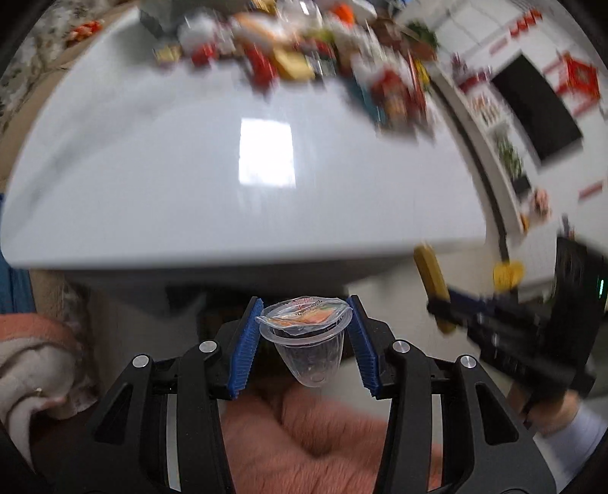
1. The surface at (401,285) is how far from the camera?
I'd estimate 1.170 m.
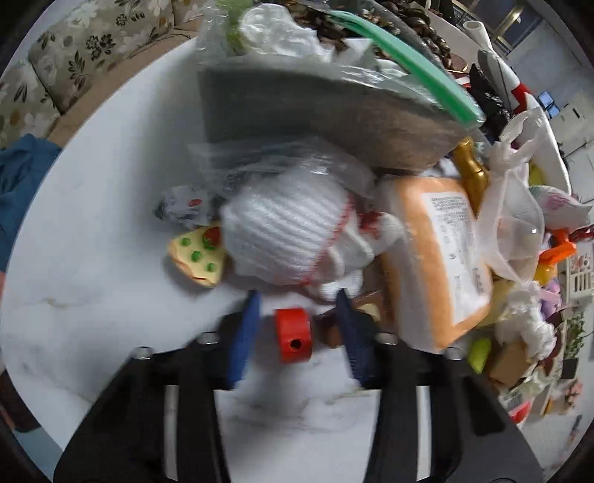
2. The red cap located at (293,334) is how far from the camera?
I'd estimate 0.103 m.
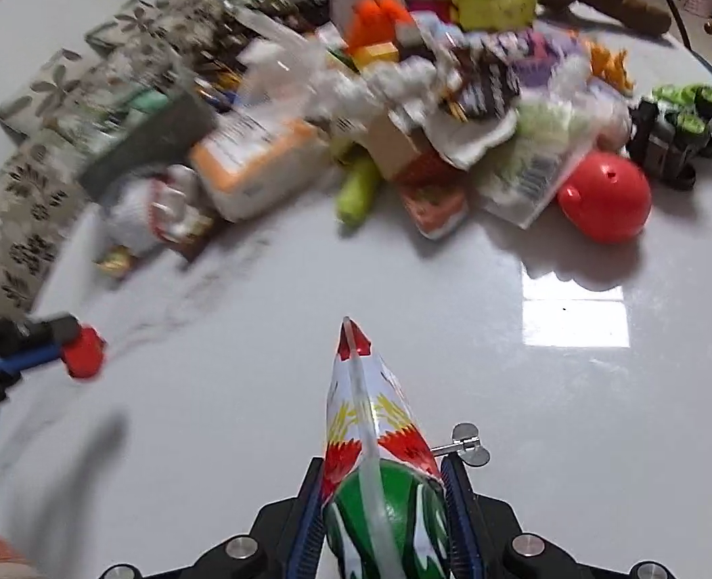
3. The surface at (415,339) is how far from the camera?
I'd estimate 0.204 m.
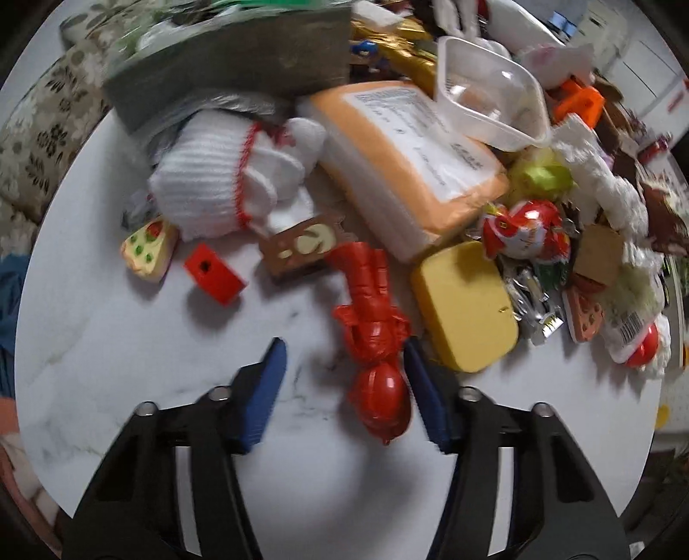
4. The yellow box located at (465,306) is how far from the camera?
I'd estimate 0.119 m.
